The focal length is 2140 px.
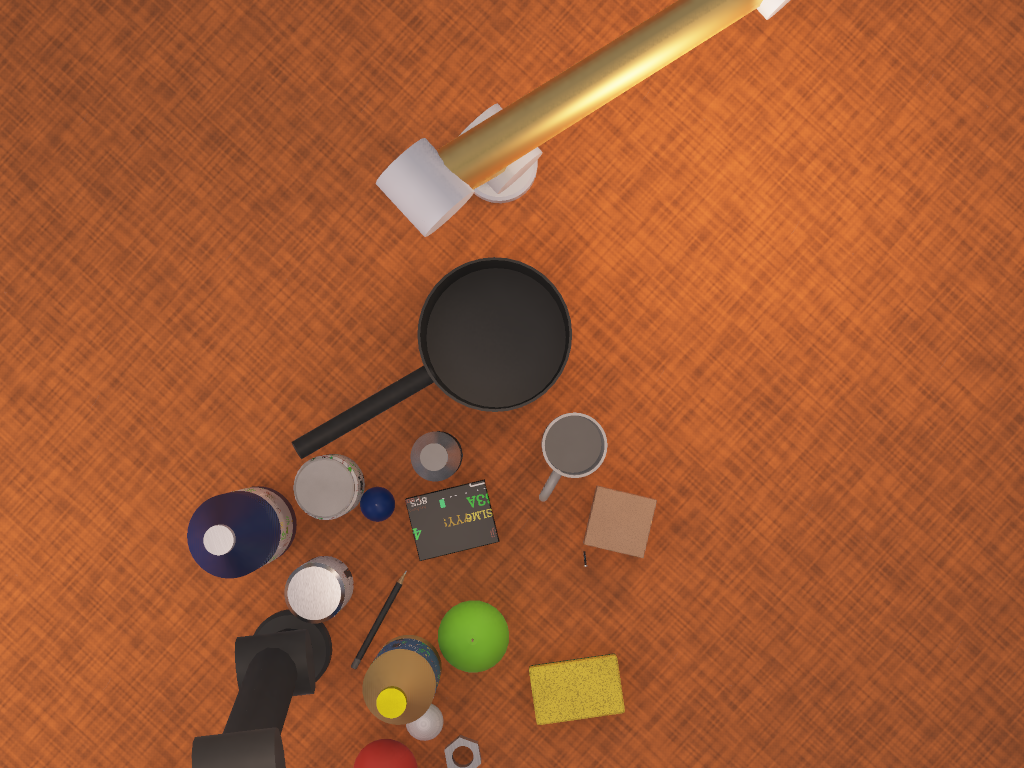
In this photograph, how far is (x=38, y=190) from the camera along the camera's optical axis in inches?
96.30

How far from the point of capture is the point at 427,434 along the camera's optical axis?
2.348 m

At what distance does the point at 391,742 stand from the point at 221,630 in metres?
0.235

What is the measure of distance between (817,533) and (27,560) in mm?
902

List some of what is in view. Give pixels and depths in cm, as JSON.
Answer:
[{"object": "mug", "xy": [572, 448], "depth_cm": 243.2}, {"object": "ball", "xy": [427, 724], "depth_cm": 239.0}]

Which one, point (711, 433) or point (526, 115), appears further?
point (711, 433)

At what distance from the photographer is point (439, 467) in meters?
2.312

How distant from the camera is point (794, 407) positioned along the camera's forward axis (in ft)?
7.987

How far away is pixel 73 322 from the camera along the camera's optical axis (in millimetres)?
2443

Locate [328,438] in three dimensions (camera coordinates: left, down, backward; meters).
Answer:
(0.199, 0.059, -2.321)

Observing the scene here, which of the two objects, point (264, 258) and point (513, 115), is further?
point (264, 258)

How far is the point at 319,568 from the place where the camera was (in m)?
2.314

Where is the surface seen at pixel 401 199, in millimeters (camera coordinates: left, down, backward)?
(107, -179, -2073)

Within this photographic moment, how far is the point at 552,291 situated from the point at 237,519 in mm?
457

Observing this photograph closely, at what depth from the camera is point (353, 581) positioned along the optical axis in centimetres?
243.6

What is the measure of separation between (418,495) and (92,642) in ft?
1.343

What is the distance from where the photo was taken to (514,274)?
2.436 meters
